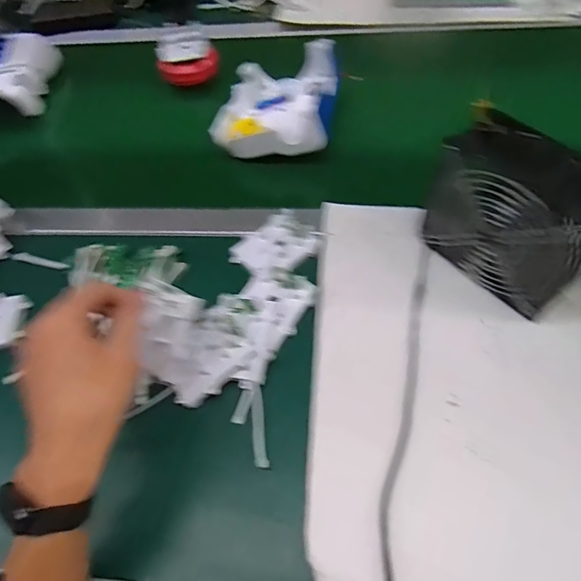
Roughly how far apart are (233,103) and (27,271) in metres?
0.349

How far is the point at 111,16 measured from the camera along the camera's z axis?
0.823m

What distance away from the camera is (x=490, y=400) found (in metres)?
0.407

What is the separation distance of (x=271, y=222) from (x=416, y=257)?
167 millimetres

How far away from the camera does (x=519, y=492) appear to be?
1.218 ft

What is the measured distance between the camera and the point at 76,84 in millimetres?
782

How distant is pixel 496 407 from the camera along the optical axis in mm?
402

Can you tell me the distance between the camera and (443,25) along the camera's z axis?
2.214 feet

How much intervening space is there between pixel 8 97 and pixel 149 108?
288mm

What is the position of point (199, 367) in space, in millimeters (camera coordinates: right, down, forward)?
(-84, 71, 408)

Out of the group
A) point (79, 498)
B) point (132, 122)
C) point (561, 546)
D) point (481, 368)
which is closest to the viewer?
point (79, 498)

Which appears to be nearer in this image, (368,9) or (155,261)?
(155,261)

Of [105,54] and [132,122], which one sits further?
[132,122]

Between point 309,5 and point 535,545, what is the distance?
85.9 centimetres

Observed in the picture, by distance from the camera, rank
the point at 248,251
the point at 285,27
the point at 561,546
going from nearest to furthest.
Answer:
the point at 561,546, the point at 248,251, the point at 285,27

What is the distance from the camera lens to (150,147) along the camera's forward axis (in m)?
0.933

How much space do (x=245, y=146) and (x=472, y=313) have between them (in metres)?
0.339

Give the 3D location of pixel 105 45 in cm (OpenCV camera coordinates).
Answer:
(-32.4, -43.0, 77.9)

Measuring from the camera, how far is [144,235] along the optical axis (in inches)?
20.61

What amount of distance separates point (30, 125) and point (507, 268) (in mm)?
753

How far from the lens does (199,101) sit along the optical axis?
92.9 centimetres

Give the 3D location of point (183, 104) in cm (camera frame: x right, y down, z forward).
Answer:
(-22.1, -38.6, 92.2)

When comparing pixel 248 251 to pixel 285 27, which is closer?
pixel 248 251
